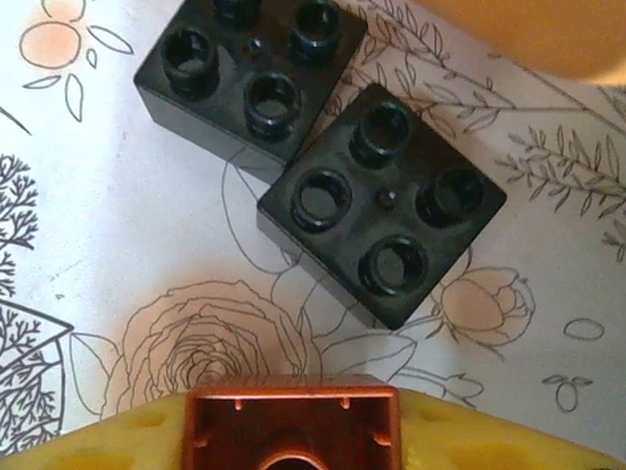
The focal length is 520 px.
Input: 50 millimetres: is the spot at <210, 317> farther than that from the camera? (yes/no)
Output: yes
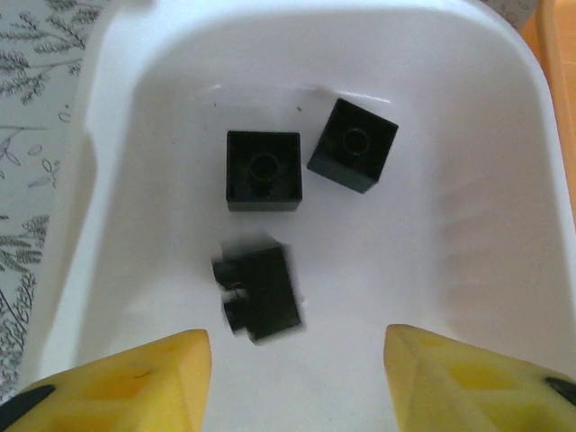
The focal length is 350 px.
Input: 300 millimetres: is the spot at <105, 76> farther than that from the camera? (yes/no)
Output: no
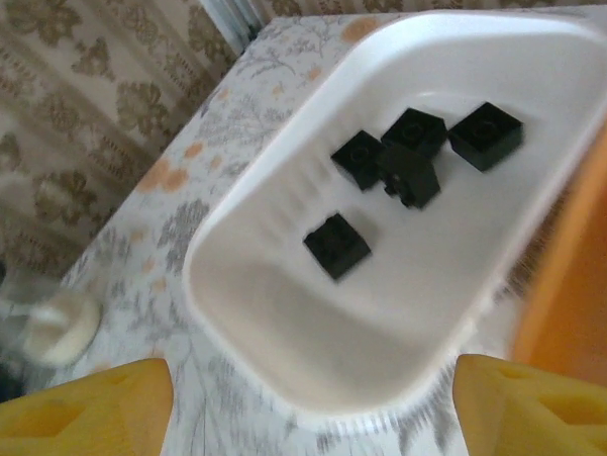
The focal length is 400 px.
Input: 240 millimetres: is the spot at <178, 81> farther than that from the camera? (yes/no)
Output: yes
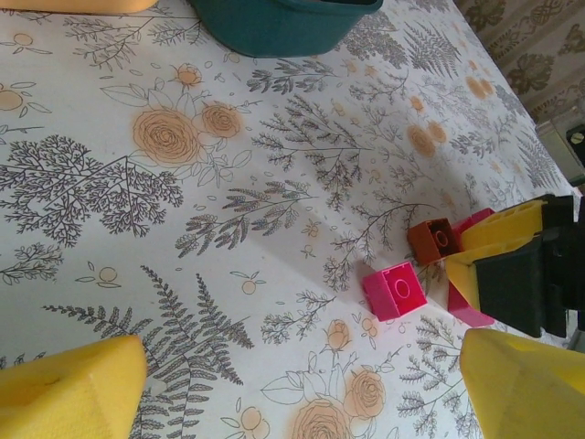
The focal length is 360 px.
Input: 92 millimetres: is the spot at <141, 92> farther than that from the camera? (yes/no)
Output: yes
